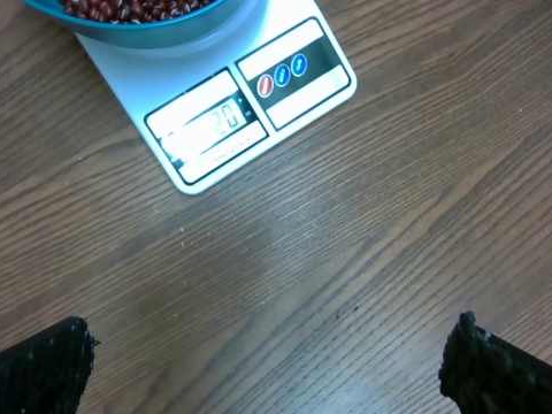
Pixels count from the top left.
From the wrist camera view, how far is the white scale near 219,93 from the fingertips? Measure in centimetres. No need to be exact. Number only.

20

For the gripper to line up with the bowl near 167,33, what vertical move in the gripper's frame is needed? Measure in centimetres. No need to be exact. Number only. Count up as positive.

7

teleop check: sideways distance from claw to the bowl near 167,33? Measure in centimetres. No need to be exact. Number only. Positive means right.

-6

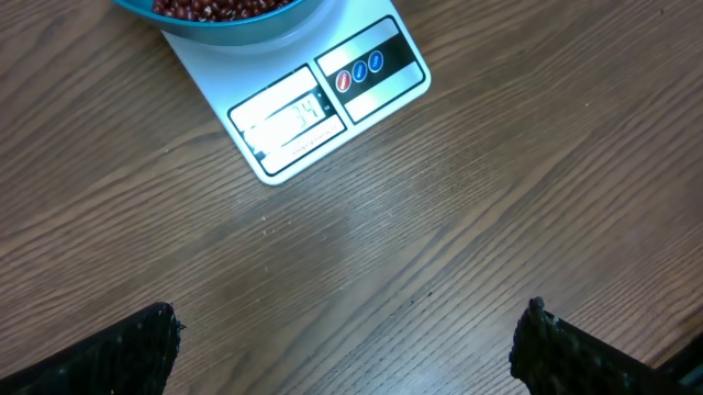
From the wrist camera view, how far is the blue bowl near 253,31 from the fingertips? Measure in centimetres. No need to be exact. Number only.

18

For the gripper to line up with the scale near 299,89, what vertical move in the gripper's frame is needed? Measure in centimetres. No need to be exact. Number only. Count up as positive.

3

teleop check: sideways distance from claw to the scale near 299,89? Measure in centimetres. No need to be exact. Number only. Count right as positive.

-4

